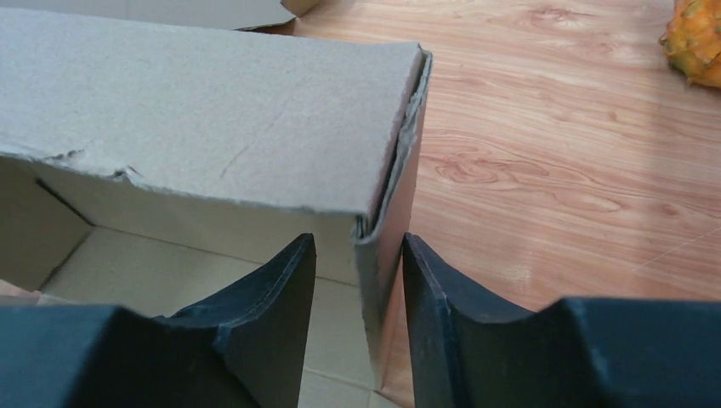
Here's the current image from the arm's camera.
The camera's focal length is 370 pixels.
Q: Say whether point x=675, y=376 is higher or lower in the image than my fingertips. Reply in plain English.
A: In the image, point x=675, y=376 appears lower than the fingertips.
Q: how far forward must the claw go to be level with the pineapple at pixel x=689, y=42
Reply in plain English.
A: About 17.7 centimeters.
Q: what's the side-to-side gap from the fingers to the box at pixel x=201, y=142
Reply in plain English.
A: Best guess: 3.9 centimeters left.
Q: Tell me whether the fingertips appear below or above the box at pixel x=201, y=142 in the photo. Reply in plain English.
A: The fingertips appear below the box at pixel x=201, y=142 in the photo.
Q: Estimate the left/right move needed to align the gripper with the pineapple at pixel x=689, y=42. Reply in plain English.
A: Roughly 24.8 centimeters right.
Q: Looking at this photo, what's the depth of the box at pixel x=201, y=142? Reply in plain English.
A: 10.7 centimeters or so.
